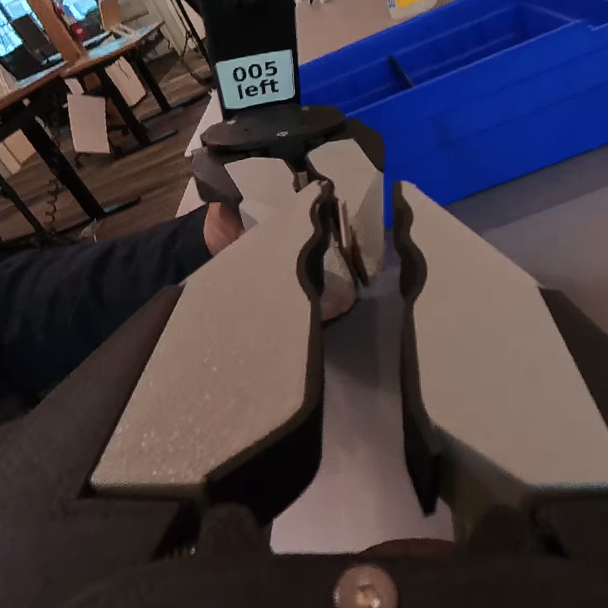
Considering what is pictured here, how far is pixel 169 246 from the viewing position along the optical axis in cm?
35.6

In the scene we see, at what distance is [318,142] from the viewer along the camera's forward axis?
0.247m

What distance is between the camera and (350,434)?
27.9 centimetres

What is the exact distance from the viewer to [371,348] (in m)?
0.317

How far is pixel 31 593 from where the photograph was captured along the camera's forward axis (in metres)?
0.061

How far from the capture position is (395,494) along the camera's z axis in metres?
0.243
